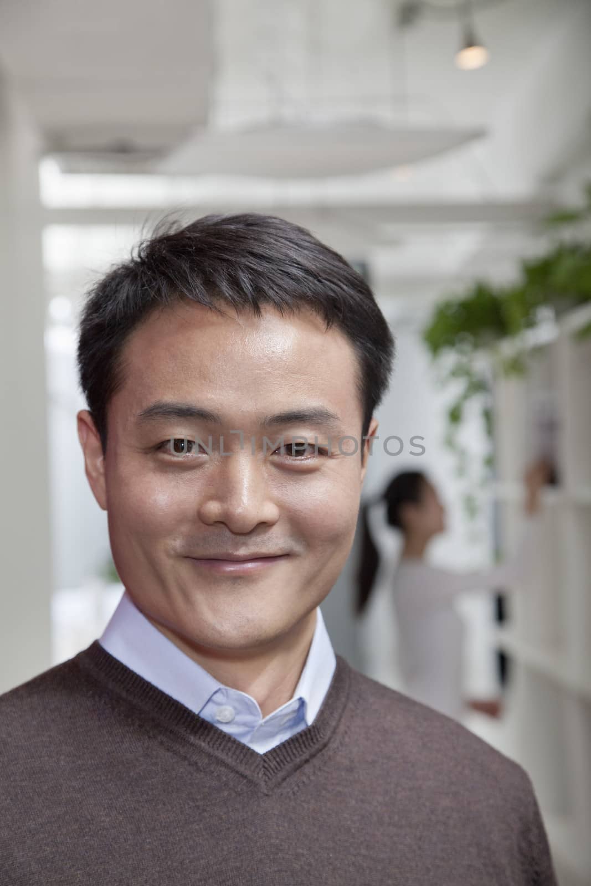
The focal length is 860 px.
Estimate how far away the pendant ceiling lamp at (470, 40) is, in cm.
289.5
